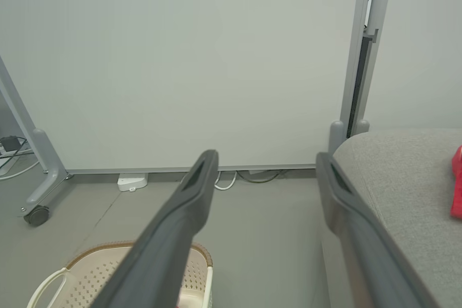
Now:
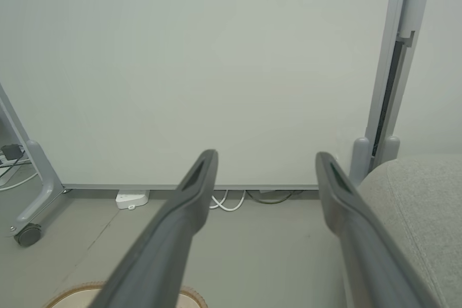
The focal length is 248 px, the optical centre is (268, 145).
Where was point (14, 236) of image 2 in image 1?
[24, 217]
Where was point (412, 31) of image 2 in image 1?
[376, 29]
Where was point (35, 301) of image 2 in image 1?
[50, 270]
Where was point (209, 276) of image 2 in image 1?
[207, 242]
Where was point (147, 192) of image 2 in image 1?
[146, 175]
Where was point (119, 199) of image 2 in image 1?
[120, 182]
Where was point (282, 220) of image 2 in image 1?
[270, 196]
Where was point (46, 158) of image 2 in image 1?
[51, 145]
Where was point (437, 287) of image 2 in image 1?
[378, 211]
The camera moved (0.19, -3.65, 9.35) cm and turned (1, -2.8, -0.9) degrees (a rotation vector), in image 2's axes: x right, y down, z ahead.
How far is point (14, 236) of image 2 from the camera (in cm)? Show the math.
In image 1: (24, 217)
Lens distortion: too large to triangulate
Depth by eye ≈ 63.6 cm
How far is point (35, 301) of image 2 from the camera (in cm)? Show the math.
In image 1: (50, 270)
Lens distortion: too large to triangulate
Depth by eye ≈ 53.9 cm
